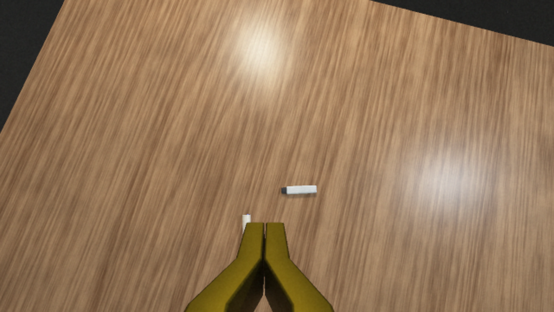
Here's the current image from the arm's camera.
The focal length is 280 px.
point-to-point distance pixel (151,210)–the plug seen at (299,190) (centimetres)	19
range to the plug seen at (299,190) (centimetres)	37
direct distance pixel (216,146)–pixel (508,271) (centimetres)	41
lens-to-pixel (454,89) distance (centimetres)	41
